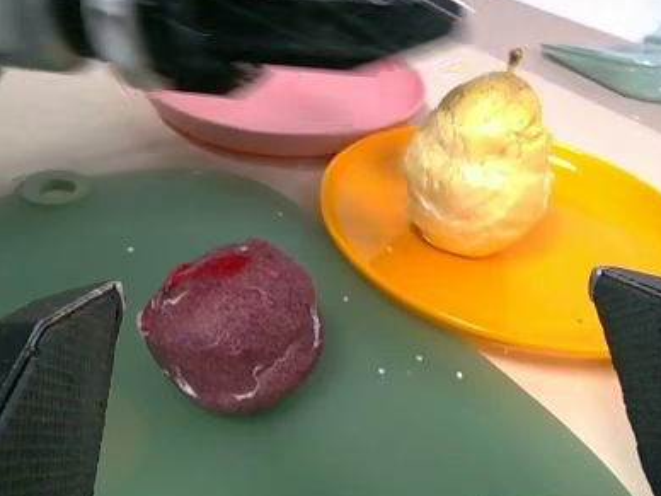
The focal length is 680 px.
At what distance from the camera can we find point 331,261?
312 mm

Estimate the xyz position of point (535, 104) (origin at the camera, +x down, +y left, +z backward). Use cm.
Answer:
(-6.2, -9.0, -30.0)

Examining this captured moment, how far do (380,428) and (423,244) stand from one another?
0.389 feet

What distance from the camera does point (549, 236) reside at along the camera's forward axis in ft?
1.157

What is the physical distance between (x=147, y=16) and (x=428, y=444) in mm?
173

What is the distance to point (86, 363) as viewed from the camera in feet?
0.270

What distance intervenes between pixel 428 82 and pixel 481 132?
0.796 ft

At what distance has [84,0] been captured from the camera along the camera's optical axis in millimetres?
227

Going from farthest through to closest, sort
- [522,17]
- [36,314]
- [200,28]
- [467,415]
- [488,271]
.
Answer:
[522,17], [488,271], [467,415], [200,28], [36,314]

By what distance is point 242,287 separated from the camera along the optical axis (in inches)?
8.31

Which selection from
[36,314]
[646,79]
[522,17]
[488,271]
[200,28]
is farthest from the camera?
[522,17]

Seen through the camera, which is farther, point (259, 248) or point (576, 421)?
point (576, 421)

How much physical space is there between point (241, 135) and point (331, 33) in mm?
178

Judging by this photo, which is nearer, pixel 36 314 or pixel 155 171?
pixel 36 314

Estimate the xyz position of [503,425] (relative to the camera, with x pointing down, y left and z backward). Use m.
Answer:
(0.064, -0.063, -0.245)

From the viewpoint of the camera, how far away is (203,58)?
0.740ft

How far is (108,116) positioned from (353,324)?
230 mm

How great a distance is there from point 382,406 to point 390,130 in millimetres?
196

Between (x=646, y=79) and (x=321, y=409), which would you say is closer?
(x=321, y=409)

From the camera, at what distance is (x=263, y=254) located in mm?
224

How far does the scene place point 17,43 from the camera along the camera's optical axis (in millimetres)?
240

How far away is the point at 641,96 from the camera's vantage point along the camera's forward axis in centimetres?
55.1

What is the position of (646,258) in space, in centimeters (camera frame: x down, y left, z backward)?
(0.5, -15.7, -34.1)
